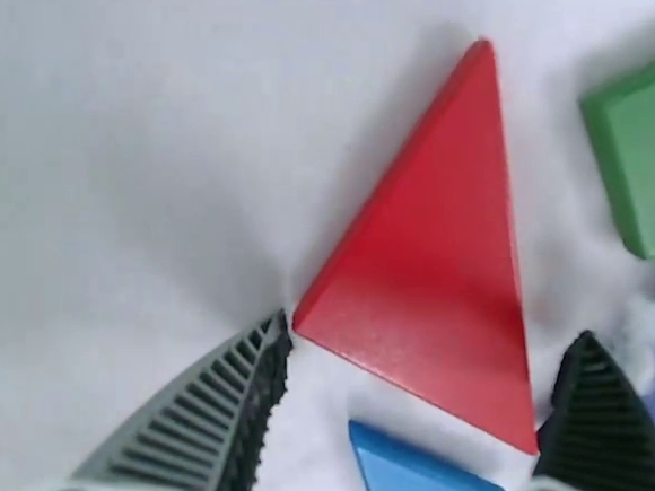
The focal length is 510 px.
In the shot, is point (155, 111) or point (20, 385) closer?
point (155, 111)

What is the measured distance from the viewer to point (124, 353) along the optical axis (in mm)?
118

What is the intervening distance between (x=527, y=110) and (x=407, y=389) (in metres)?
0.065

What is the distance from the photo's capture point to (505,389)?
0.385 ft

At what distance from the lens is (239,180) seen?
0.104m

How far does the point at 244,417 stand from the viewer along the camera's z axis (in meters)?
0.092

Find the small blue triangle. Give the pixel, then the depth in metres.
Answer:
(424, 476), 0.127 metres

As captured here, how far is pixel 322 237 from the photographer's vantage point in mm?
109

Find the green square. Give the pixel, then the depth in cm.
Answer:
(636, 160), 9.6 cm

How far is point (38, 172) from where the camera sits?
101 millimetres

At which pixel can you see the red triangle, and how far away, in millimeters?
(434,285), 108 millimeters

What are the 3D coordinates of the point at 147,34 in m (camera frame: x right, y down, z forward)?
(-0.033, -0.039, 0.093)

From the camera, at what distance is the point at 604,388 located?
0.097 meters

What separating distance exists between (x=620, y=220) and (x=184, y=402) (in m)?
0.093

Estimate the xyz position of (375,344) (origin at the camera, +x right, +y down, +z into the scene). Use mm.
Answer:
(11, 22, 113)

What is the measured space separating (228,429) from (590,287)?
0.276 feet

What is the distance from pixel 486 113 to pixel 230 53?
0.160 feet

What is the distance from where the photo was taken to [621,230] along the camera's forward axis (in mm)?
109

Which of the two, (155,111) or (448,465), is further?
(448,465)
